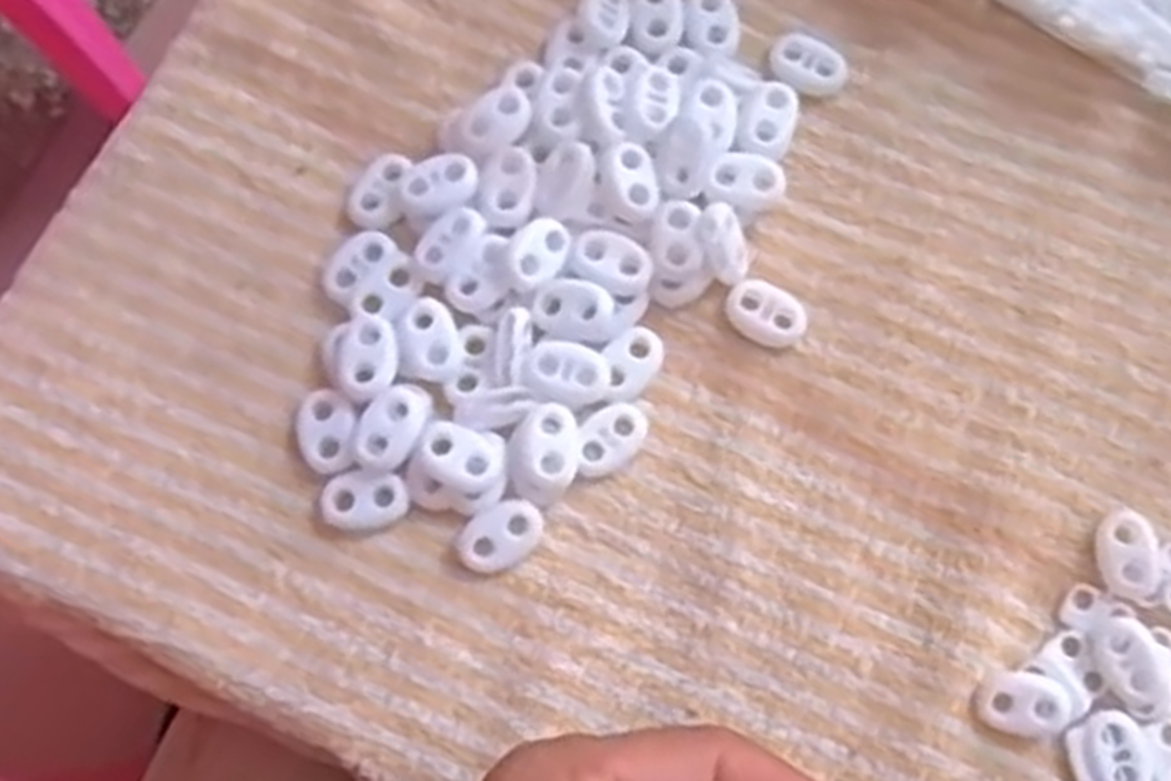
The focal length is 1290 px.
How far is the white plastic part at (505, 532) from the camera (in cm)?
33.1
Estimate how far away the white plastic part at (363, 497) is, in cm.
33.3
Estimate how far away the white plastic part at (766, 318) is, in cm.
34.9
